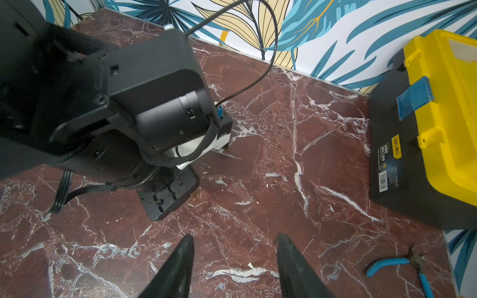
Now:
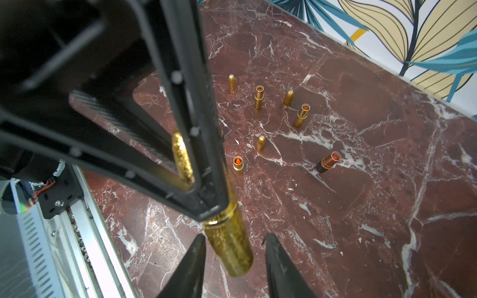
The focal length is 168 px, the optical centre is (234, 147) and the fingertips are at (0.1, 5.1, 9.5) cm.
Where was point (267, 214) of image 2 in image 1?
[190, 204]
